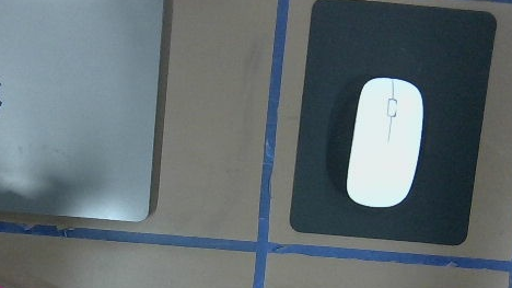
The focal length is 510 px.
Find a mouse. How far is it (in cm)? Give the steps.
Pixel: (388, 127)
Endpoints: (375, 207), (396, 79)
Span in pixels = sqrt((396 - 375)**2 + (207 - 79)**2) = 130 px
Real span ~ 11.2 cm
Distance from the camera = focal length * real span / span in pixels = 510 * 11.2 / 130 = 43.9 cm
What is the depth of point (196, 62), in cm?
45.5
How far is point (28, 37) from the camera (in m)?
0.445
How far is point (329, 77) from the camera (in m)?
0.456
